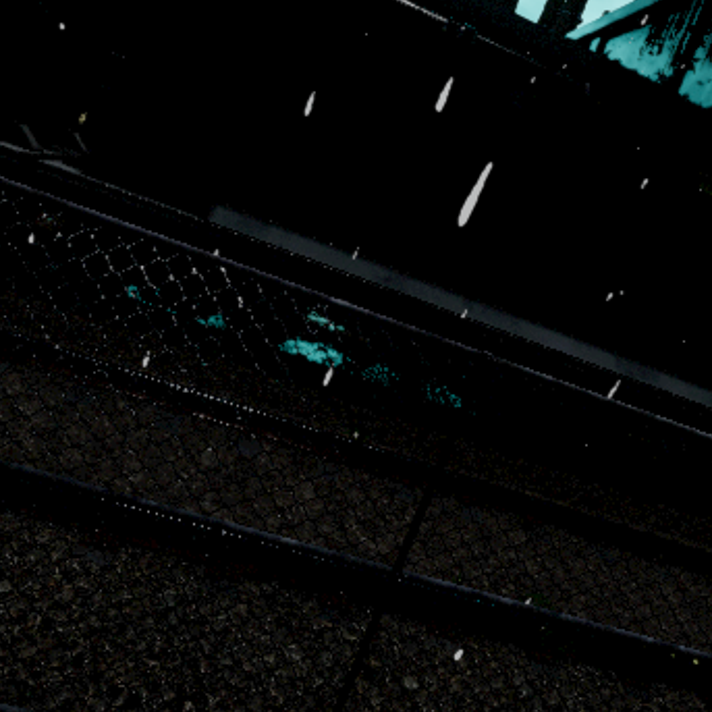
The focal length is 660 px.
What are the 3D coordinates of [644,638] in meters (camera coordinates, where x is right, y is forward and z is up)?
(1.41, 3.28, -1.33)

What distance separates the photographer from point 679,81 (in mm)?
24272

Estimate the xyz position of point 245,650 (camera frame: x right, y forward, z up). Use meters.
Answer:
(-0.55, 3.86, -1.52)

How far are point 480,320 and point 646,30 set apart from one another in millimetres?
28555

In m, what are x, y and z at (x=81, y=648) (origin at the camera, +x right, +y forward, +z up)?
(-1.27, 3.55, -1.35)

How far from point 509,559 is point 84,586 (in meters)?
3.46

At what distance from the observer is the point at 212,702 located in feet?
11.6

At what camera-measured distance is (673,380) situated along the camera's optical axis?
8.68 metres

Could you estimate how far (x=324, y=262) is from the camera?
25.6 ft

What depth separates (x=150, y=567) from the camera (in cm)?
414

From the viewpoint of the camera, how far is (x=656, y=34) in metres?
27.5

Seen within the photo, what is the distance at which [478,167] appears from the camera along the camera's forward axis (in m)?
7.77

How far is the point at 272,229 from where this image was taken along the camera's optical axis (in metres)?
7.75

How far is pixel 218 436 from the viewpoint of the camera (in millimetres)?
6082
